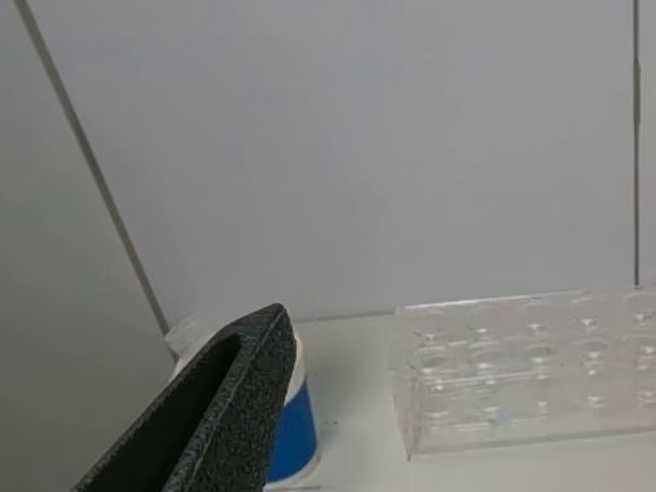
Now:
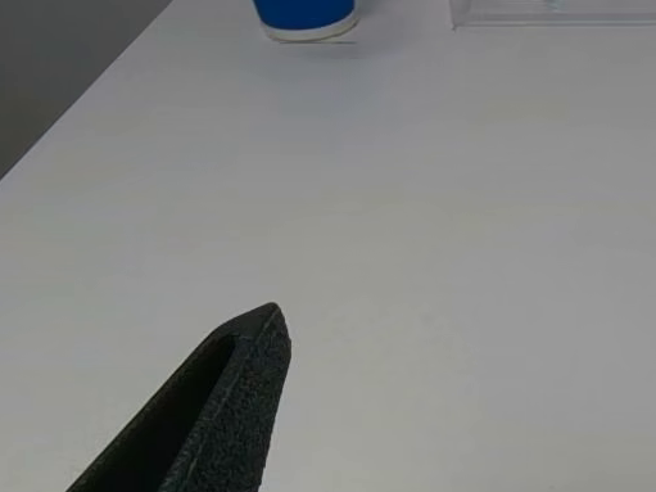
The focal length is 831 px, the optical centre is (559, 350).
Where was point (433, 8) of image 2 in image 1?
[388, 437]
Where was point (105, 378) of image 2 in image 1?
out of view
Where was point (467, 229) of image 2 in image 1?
out of view
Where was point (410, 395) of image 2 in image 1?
out of view
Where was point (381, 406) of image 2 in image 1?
out of view
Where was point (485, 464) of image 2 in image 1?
out of view
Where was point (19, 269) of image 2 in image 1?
out of view
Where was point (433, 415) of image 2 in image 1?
out of view
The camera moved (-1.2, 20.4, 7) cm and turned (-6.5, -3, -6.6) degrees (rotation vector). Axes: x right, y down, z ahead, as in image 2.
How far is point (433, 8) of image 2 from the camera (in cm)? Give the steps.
In image 1: (388, 437)
Lens distortion: small
Without the rotation = (388, 437) rotated by (6.5, 3, 6.6) degrees = (430, 325)
Parallax in y = 325 − 8 = 317 px
Pixels from centre = 325 − 350 = -25 px
Depth = (focal length × move down − pixels from centre × move ahead) ÷ parallax = (831 × 20.4 − (-25) × 7) ÷ 317 = (16952.4 − (-175)) ÷ 317 = 17127.4 ÷ 317 = 54.0 cm
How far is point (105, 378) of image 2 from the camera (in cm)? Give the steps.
In image 1: out of view, so can't triangulate
Estimated depth ≈ 30.0 cm
